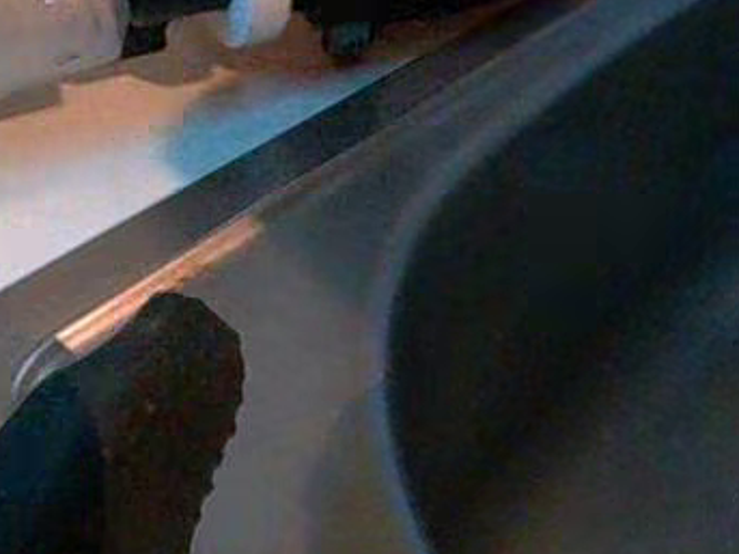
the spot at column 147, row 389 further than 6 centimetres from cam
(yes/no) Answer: yes
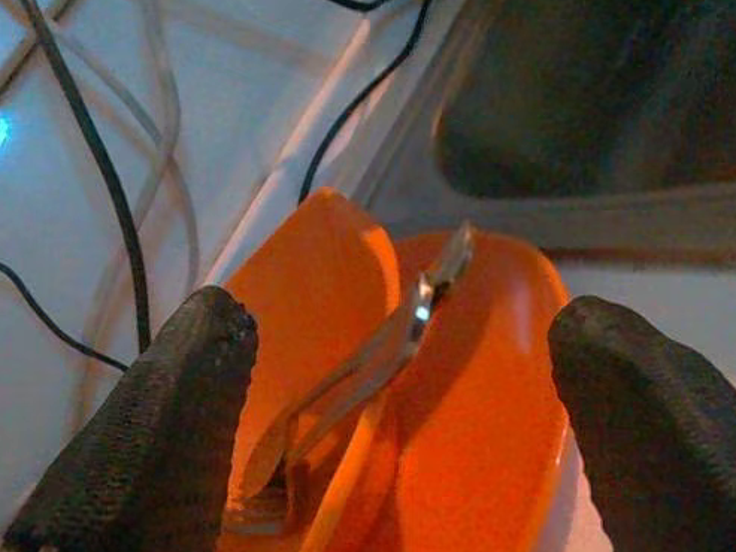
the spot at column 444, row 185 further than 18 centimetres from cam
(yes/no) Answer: yes
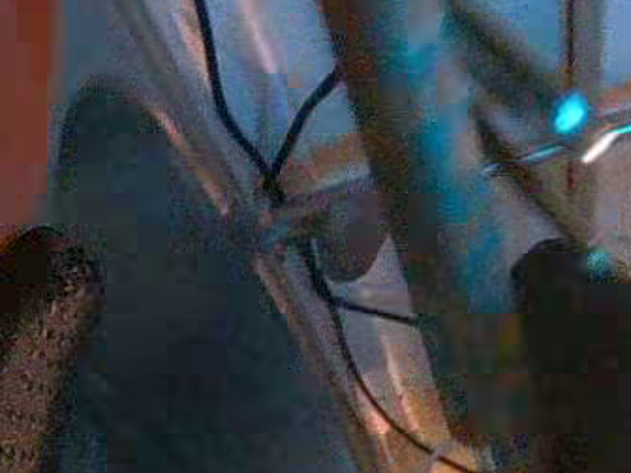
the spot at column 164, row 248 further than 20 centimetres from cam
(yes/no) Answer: yes
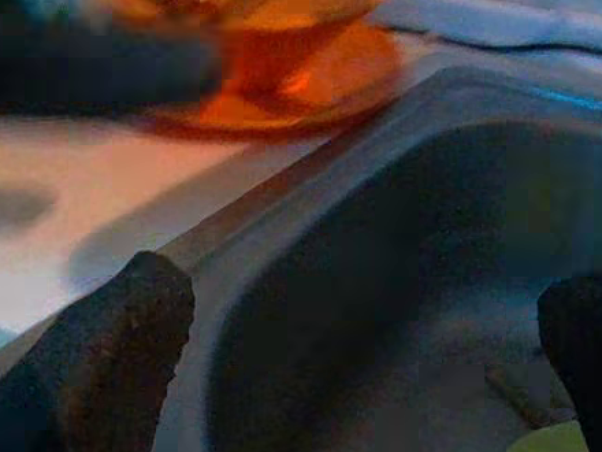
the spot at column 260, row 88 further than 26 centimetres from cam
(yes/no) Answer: yes
